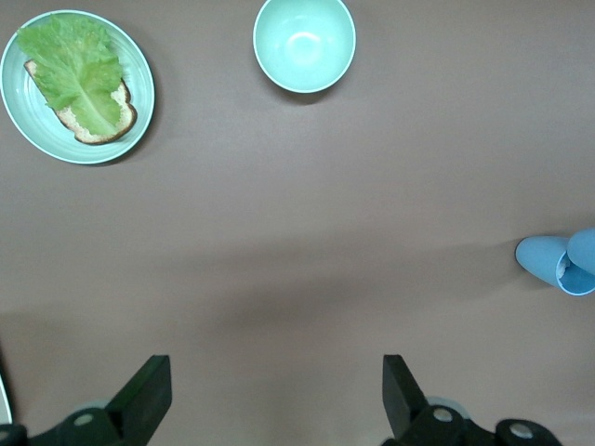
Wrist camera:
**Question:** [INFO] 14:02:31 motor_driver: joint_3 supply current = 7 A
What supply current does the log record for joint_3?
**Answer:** 7 A

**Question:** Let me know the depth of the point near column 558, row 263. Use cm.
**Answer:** 50.9

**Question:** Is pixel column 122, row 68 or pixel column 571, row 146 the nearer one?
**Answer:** pixel column 122, row 68

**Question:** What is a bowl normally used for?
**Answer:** Holding or serving food.

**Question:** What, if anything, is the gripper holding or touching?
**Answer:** Nothing.

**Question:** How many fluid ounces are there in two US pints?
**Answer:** There are 32 US fluid ounces in two US pints.

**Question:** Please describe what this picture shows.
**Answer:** The picture shows a grey-brown surface viewed from above, with a slice of bread topped with lettuce on a plate, an empty bowl, blue cup-like objects at the right, and two black gripper fingers at the bottom.

